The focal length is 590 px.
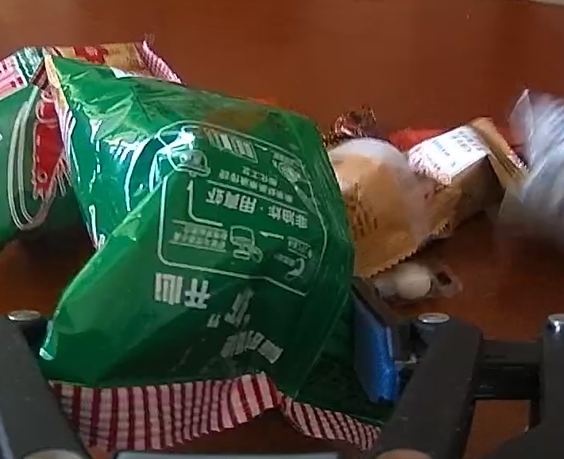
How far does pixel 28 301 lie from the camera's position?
0.720 ft

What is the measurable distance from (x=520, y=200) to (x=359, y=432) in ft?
0.491

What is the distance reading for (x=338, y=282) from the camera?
0.118 metres

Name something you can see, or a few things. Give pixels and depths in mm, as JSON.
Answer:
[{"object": "green bag", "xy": [208, 224], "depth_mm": 104}]

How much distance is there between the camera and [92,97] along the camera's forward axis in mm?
126

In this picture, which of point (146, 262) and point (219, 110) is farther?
point (219, 110)

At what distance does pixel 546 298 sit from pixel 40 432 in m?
0.222

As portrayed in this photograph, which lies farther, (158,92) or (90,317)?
(158,92)

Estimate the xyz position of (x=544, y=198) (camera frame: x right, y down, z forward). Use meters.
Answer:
(0.111, -0.010, 0.231)

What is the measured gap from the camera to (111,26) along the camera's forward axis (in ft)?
1.369

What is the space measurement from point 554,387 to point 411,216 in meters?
0.153

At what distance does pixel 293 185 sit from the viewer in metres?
0.118

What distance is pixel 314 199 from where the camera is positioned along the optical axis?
0.396 feet

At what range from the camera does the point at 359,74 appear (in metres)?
0.376

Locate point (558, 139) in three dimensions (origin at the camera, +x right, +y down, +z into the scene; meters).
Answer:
(0.121, -0.035, 0.234)

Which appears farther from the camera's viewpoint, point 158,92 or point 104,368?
point 158,92

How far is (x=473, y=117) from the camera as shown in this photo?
34.3 cm

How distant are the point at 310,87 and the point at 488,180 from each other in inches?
5.57
